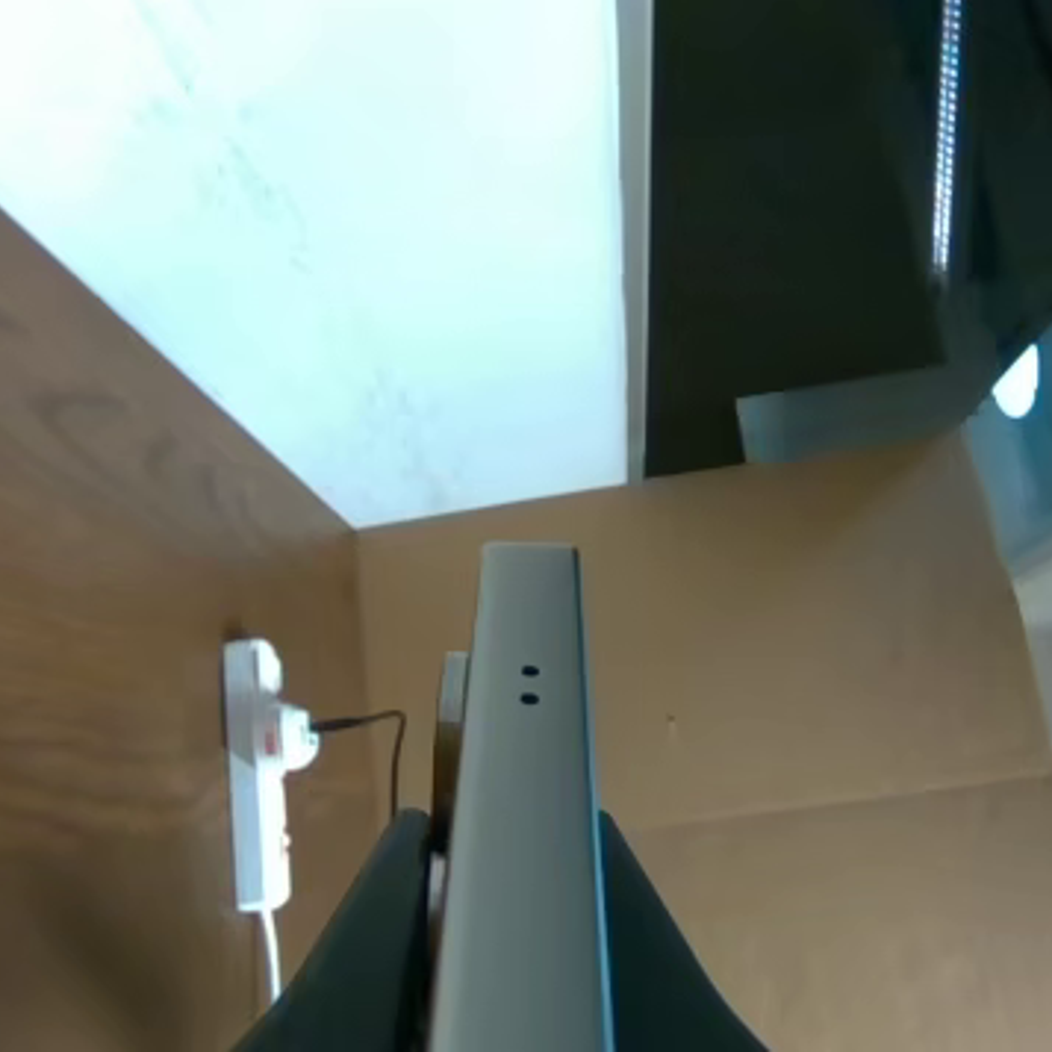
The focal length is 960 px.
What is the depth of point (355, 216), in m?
0.604
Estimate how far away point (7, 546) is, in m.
0.503
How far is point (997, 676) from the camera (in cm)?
105.6
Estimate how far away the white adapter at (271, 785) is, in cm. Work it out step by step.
Real size ≈ 20.0 cm
Edge pixels: (271, 649), (271, 909)
Size in the image = 909 − 649 = 260 px
Depth = focal length × real size ÷ size in the image = 960 × 20.0 ÷ 260 = 73.8 cm
